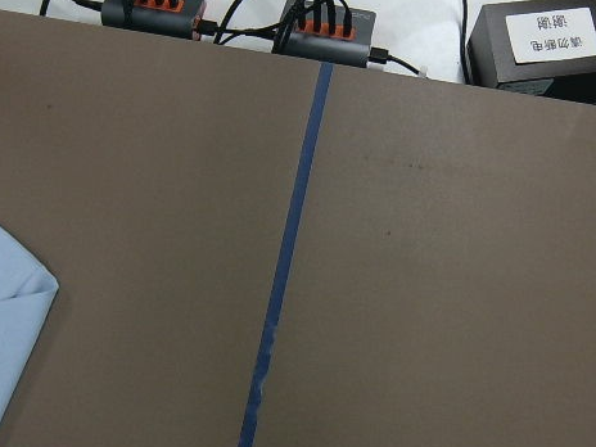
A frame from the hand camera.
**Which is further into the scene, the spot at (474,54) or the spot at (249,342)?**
the spot at (474,54)

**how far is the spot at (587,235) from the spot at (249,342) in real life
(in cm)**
27.5 cm

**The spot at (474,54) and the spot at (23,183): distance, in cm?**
42.7 cm

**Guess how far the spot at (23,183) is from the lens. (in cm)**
48.9 cm

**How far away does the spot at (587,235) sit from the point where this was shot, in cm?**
45.1 cm

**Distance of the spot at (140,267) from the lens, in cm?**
46.6 cm

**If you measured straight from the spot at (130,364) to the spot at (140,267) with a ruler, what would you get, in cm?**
7.3 cm

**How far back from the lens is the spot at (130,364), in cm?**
44.8 cm

